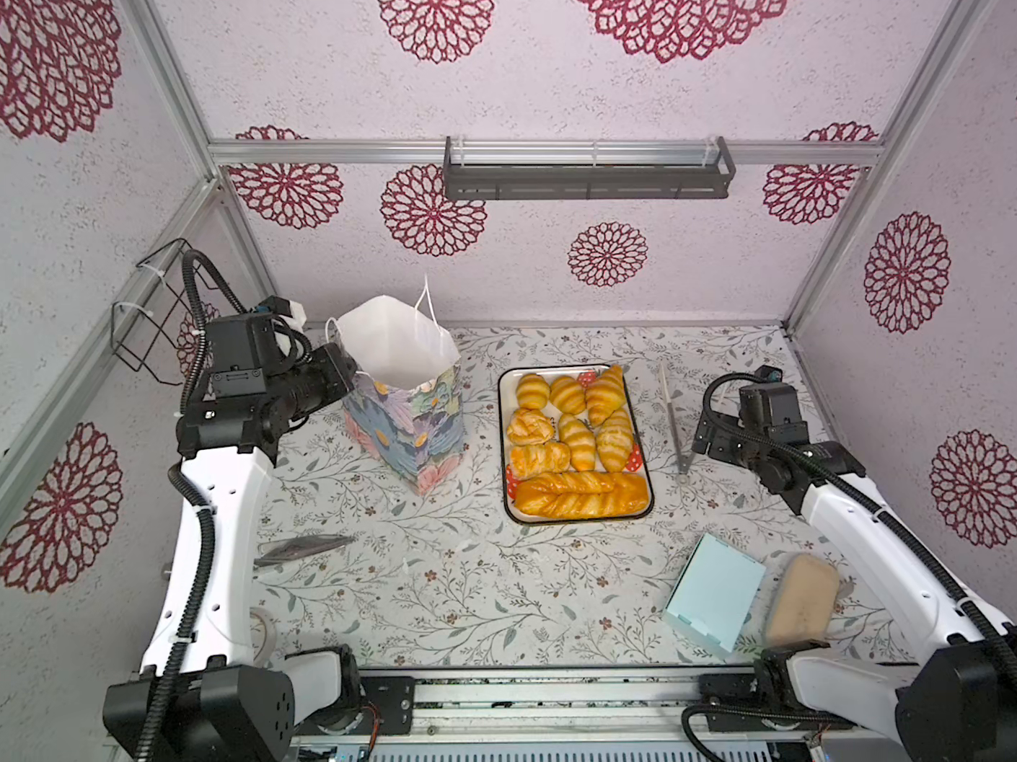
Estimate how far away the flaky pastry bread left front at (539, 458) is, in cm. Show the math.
True size ≈ 11.6 cm
Edge pixels: (507, 463), (571, 452)
Size in pixels = √((571 − 507)² + (463 − 452)²) = 65 px
Focal length ≈ 540 px
Depth = focal length × true size ÷ size in pixels = 540 × 11.6 ÷ 65 = 96.4 cm
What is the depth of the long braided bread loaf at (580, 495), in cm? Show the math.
True size ≈ 23.4 cm
Edge pixels: (513, 495), (648, 495)
Size in pixels = 648 − 513 = 135 px
Depth = focal length × true size ÷ size in pixels = 540 × 23.4 ÷ 135 = 93.6 cm
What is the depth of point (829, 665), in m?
0.598
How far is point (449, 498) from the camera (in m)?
0.970
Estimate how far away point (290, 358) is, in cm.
62.2
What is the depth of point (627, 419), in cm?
105.1
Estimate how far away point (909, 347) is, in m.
0.930
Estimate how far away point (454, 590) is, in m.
0.866
